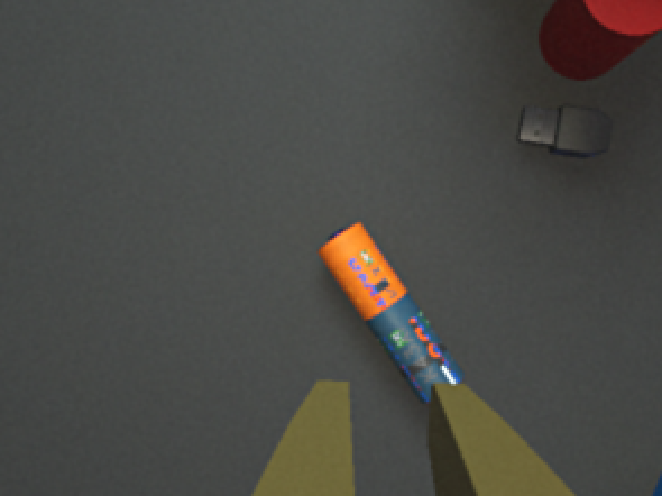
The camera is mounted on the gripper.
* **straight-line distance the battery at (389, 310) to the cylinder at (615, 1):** 11.4 cm
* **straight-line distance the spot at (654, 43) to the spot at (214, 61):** 15.6 cm
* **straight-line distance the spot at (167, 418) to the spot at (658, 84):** 21.5 cm
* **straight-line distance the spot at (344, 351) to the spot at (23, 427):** 12.7 cm
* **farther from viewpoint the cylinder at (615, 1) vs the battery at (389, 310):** the battery
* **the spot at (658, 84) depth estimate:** 23.2 cm
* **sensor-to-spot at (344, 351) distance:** 24.2 cm
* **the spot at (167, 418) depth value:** 24.9 cm
